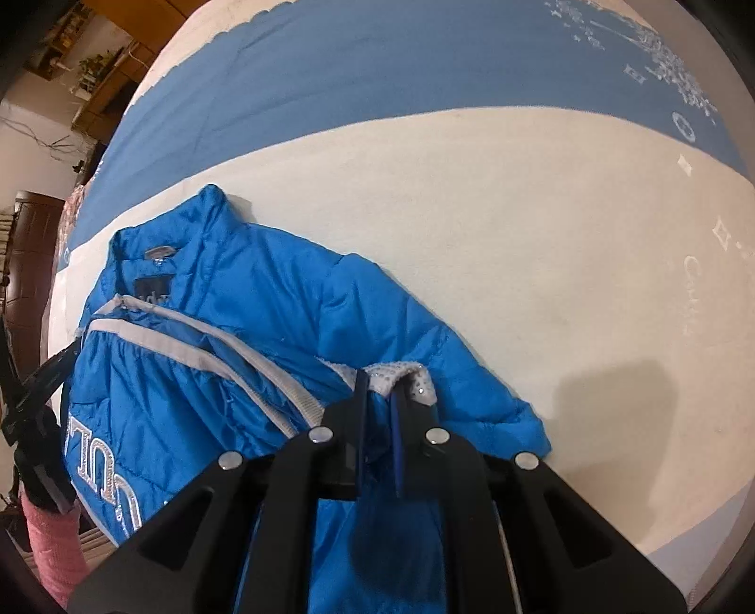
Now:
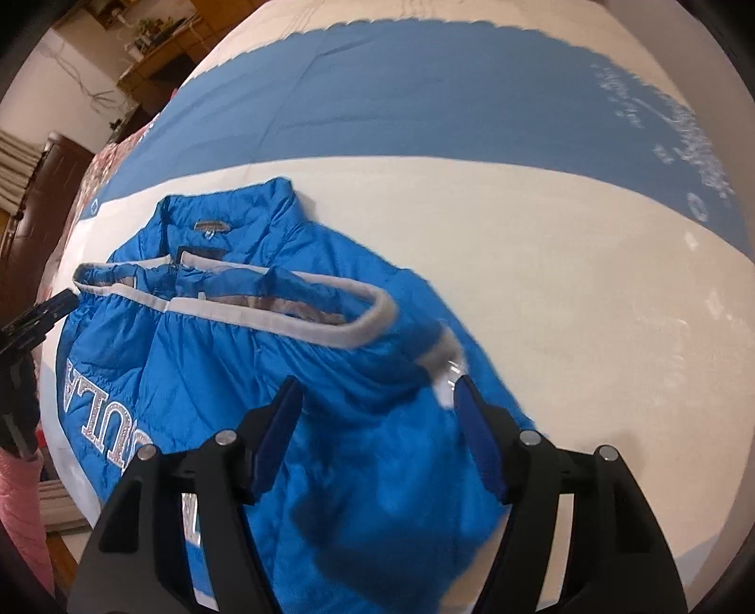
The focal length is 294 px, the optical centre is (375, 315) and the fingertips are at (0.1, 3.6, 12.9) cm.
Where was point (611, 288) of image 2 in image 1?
[601, 231]
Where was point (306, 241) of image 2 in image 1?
[240, 247]
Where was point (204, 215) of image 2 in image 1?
[151, 242]
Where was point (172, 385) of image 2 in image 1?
[138, 425]
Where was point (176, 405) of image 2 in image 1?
[147, 448]
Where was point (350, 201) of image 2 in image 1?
[285, 191]
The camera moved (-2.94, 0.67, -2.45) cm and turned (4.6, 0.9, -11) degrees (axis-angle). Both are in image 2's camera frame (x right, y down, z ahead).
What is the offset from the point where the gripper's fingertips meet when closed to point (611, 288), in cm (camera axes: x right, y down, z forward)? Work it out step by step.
In image 1: (601, 231)
Lens distortion: too large to triangulate
Depth by eye ~ 16.2 cm
Right of the camera ~ 17.3 cm
Down from the camera ~ -2.0 cm
Offset = (right, down, depth) - fingertips = (17.3, -2.0, 16.2) - (0.1, 3.6, 12.9) = (17.2, -5.6, 3.3) cm
If I closed now, would that point be between the fingertips? no
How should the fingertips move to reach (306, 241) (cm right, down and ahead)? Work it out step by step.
In image 1: (240, 247)
Lens distortion: too large to triangulate
Depth by eye ~ 19.0 cm
Right of the camera ~ -4.7 cm
Down from the camera ~ -5.0 cm
Offset = (right, down, depth) - fingertips = (-4.7, -5.0, 19.0) - (0.1, 3.6, 12.9) = (-4.8, -8.6, 6.1) cm
If I closed now, would that point be between the fingertips? no
